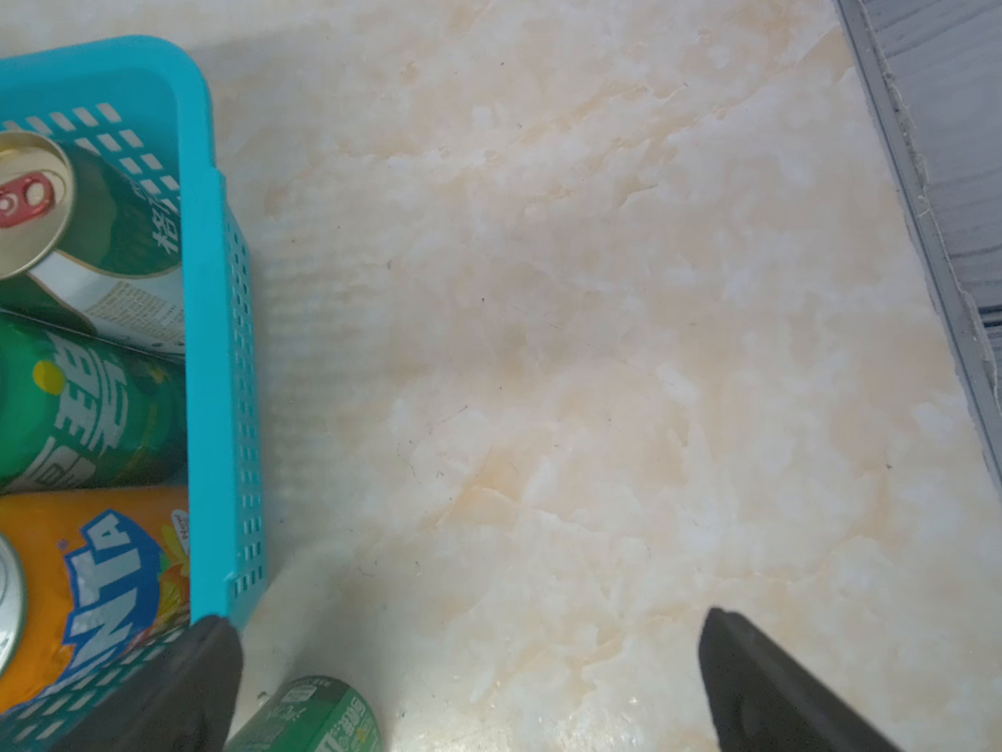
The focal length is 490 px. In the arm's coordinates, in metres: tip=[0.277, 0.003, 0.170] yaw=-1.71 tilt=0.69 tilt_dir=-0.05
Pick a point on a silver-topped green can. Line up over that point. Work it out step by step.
Silver-topped green can: pixel (11, 401)
Spot straight below the gripper: (495, 521)
Offset right in the picture ≈ -0.160 m
Offset up in the picture ≈ 0.045 m
Picture right, in the arm's axes = (cos(yaw), sin(yaw)) = (cos(-1.71), sin(-1.71)) = (-0.139, -0.990)
Picture up, in the arm's axes = (-sin(yaw), cos(yaw)) = (0.990, -0.139)
Move = offset right × picture right + offset up × picture up = -0.160 × (-0.139, -0.990) + 0.045 × (0.990, -0.139) = (0.067, 0.152) m
Goal = tip + move = (0.277, 0.003) + (0.067, 0.152) = (0.344, 0.155) m
Length of the move = √(0.067² + 0.152²) = 0.166 m
Lined up before the move (within 0.02 m)? 0.166 ≥ 0.02, so no
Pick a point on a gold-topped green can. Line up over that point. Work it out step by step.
Gold-topped green can: pixel (87, 236)
Spot straight below the gripper: (495, 521)
Offset right in the picture ≈ -0.144 m
Offset up in the picture ≈ 0.100 m
Picture right, in the arm's axes = (cos(yaw), sin(yaw)) = (cos(-1.71), sin(-1.71)) = (-0.139, -0.990)
Picture up, in the arm's axes = (-sin(yaw), cos(yaw)) = (0.990, -0.139)
Move = offset right × picture right + offset up × picture up = -0.144 × (-0.139, -0.990) + 0.100 × (0.990, -0.139) = (0.119, 0.129) m
Goal = tip + move = (0.277, 0.003) + (0.119, 0.129) = (0.396, 0.132) m
Length of the move = √(0.119² + 0.129²) = 0.176 m
Lined up before the move (within 0.02 m)? 0.176 ≥ 0.02, so no
